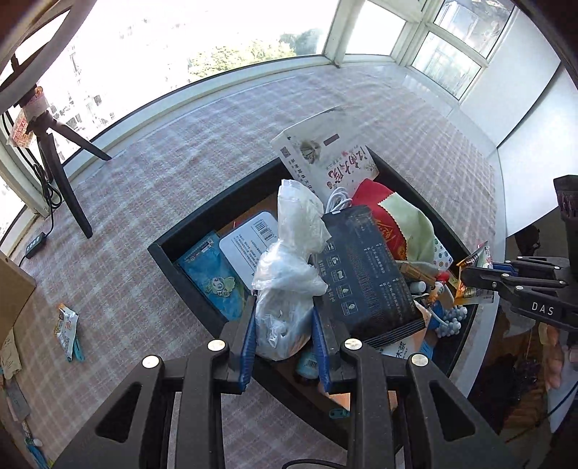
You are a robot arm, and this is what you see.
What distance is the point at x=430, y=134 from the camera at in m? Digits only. 0.429
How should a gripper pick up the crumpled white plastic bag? Pinch it gently near the middle and lift slowly so the thin plastic doesn't tear.
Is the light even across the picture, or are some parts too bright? The window area is overexposed.
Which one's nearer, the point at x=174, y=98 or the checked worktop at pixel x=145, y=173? checked worktop at pixel x=145, y=173
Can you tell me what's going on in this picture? Black gripper fingers hold a white plastic bag over a dark bin full of assorted items on a checked surface by a window, while another gripper at the right holds a small packet.
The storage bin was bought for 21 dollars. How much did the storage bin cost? 21 dollars
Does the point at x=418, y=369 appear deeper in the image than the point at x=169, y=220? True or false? false
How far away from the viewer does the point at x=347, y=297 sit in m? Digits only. 0.153
